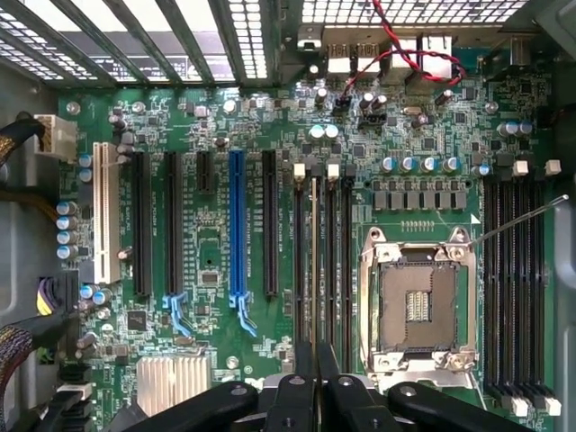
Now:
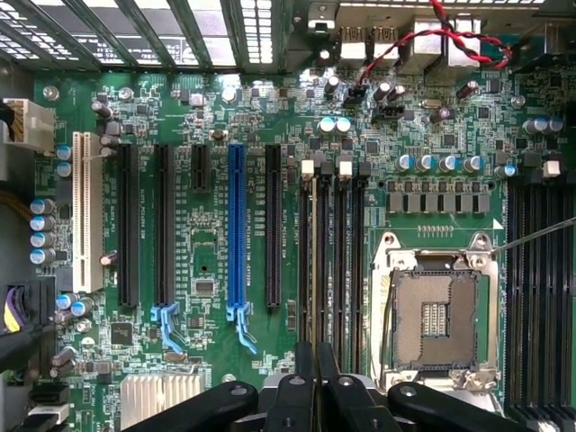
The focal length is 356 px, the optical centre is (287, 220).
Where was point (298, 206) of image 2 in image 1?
[292, 205]
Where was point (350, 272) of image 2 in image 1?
[340, 263]
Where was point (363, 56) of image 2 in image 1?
[348, 70]
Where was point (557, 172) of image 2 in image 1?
[525, 171]
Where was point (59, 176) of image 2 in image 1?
[81, 181]
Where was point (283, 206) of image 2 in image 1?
[278, 205]
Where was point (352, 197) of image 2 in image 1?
[341, 196]
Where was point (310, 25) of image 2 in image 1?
[300, 44]
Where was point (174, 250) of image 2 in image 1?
[182, 246]
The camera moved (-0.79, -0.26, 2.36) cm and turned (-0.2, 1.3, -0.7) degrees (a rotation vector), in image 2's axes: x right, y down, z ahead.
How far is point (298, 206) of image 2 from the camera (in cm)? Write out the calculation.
In image 1: (292, 205)
Lens distortion: small
With the camera's turn undone = (292, 205) rotated by (0.2, -1.3, 0.7) degrees = (284, 204)
Shift in x = 284 − 298 = -14 px
Pixels from centre = 284 − 287 = -3 px
Depth = (focal length × move right − pixels from centre × move ahead) ÷ shift = (356 × (-0.79) − (-3) × 2.36) ÷ (-14) = (-281.24 − (-7.08)) ÷ (-14) = -274.16 ÷ (-14) = 19.6 cm
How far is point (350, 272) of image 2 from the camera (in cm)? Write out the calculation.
In image 1: (340, 263)
Lens distortion: small
With the camera's turn undone = (340, 263) rotated by (0.2, -1.3, 0.7) degrees = (331, 262)
Shift in x = 331 − 350 = -19 px
Pixels from centre = 331 − 287 = 44 px
Depth = (focal length × move right − pixels from centre × move ahead) ÷ shift = (356 × (-0.79) − 44 × 2.36) ÷ (-19) = (-281.24 − 103.84) ÷ (-19) = -385.08 ÷ (-19) = 20.3 cm
